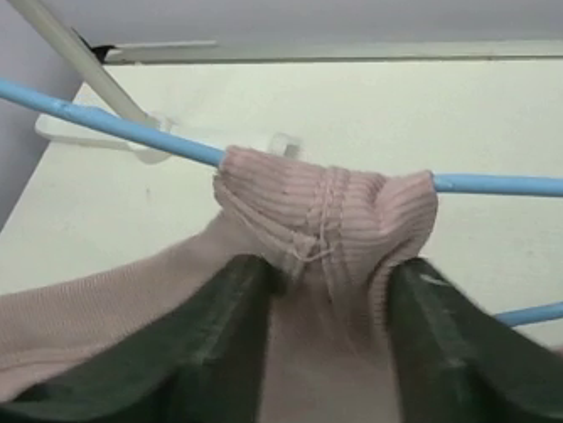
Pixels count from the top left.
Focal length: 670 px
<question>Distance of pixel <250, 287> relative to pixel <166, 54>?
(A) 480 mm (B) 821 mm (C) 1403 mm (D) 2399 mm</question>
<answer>B</answer>
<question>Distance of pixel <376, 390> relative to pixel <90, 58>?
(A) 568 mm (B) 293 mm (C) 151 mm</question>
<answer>A</answer>
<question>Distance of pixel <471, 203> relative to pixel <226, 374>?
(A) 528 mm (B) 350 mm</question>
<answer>A</answer>
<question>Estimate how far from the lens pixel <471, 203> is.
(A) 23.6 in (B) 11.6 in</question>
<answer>A</answer>
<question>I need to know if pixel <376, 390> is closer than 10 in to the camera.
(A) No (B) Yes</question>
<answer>B</answer>
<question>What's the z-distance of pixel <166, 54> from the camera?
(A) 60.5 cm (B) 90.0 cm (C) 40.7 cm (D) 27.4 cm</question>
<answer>B</answer>
